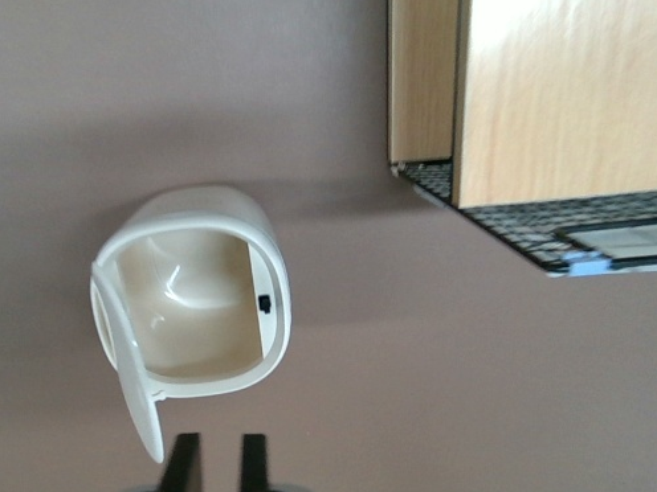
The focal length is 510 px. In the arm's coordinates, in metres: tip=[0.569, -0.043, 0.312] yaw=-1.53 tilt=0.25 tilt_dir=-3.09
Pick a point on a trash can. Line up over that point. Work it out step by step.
Trash can: pixel (204, 221)
Spot straight below the gripper: (244, 200)
Gap right in the image ≈ -0.022 m
Gap up in the image ≈ 0.018 m (measured in the arm's xy plane; from this camera angle, the point appears below the landing spot)
Image right, in the arm's axes = (cos(yaw), sin(yaw)) = (cos(-1.53), sin(-1.53)) = (0.041, -0.999)
Image up, in the arm's axes = (-sin(yaw), cos(yaw)) = (0.999, 0.041)
Move = gap right · image right + gap up · image up = -0.022 · (0.041, -0.999) + 0.018 · (0.999, 0.041) = (0.017, 0.023) m
New position = tip + move = (0.569, -0.043) + (0.017, 0.023) = (0.586, -0.020) m
Length of the move = √(0.017² + 0.023²) = 0.029 m
Lined up already (within 0.02 m)? 0.029 ≥ 0.02, so no
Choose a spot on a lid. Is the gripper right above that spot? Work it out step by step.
Lid: pixel (130, 384)
Spot straight below the gripper: (244, 200)
Gap right in the image ≈ -0.073 m
Gap up in the image ≈ -0.079 m
Image right, in the arm's axes = (cos(yaw), sin(yaw)) = (cos(-1.53), sin(-1.53)) = (0.041, -0.999)
Image up, in the arm's axes = (-sin(yaw), cos(yaw)) = (0.999, 0.041)
Move = gap right · image right + gap up · image up = -0.073 · (0.041, -0.999) + (-0.079) · (0.999, 0.041) = (-0.082, 0.070) m
New position = tip + move = (0.569, -0.043) + (-0.082, 0.070) = (0.487, 0.027) m
Length of the move = √((-0.082)² + 0.070²) = 0.108 m
Lined up (within 0.02 m)? 0.108 ≥ 0.02, so no
